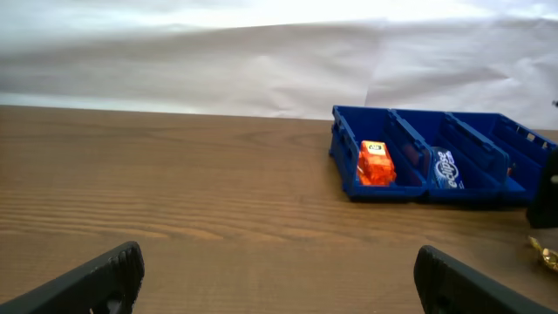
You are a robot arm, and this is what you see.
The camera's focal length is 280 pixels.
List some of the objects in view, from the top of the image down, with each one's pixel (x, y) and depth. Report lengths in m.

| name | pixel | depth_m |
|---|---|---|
| blue plastic bin | [527, 151] | 0.423 |
| blue plastic bin | [411, 156] | 0.398 |
| orange snack package | [376, 167] | 0.395 |
| blue plastic bin | [482, 167] | 0.396 |
| black plastic object | [542, 213] | 0.261 |

